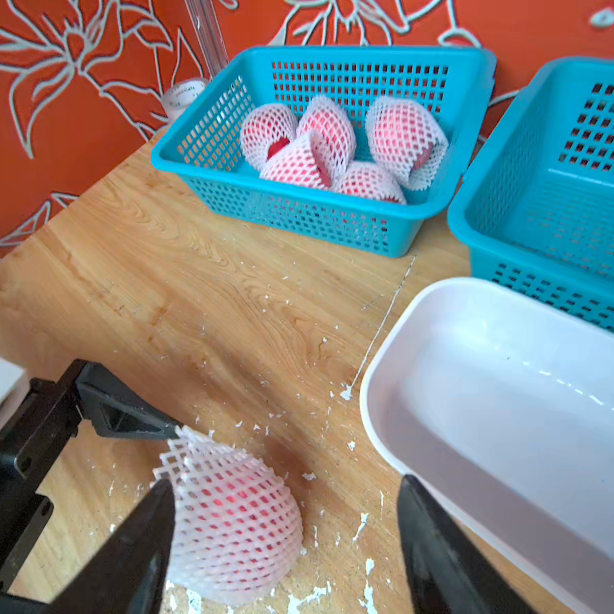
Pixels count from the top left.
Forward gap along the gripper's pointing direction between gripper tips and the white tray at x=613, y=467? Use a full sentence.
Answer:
The along-axis distance from the fingertips to the white tray at x=613, y=467 works out to 11.7 centimetres.
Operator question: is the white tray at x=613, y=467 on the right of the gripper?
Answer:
Yes.
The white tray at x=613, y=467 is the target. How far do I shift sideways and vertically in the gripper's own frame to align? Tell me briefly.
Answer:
Go 24.3 centimetres right and 13.2 centimetres down.
